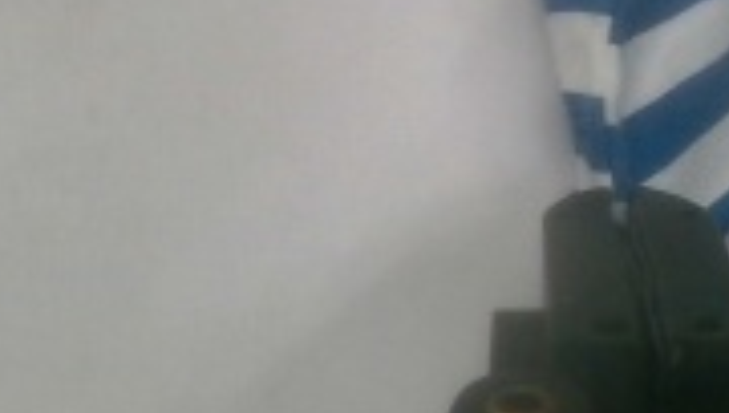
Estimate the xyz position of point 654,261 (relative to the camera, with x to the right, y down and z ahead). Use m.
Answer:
(0.028, 0.005, 0.082)

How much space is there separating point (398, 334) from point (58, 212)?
45 mm

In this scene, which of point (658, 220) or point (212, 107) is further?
point (212, 107)

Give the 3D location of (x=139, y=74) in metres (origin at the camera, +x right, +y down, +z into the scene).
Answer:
(-0.029, -0.018, 0.125)

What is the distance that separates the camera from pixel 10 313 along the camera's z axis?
114 millimetres

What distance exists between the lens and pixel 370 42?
0.126 m

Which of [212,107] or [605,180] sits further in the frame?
[212,107]

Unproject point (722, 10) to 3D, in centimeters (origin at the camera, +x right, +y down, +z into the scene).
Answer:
(4.9, -2.7, 11.4)

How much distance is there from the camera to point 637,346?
74mm

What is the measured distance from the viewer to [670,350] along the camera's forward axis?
72mm

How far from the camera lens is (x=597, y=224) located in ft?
0.301

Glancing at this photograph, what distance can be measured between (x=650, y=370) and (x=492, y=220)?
45 millimetres

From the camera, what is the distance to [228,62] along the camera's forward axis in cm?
12.5

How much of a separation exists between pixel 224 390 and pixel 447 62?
5.3cm

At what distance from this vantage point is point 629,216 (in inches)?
3.68

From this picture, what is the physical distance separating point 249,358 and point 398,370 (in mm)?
18

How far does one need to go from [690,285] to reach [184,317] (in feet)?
0.205

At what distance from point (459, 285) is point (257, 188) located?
2.9 centimetres

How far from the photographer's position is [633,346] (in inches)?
2.92

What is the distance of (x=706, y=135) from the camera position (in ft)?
0.348
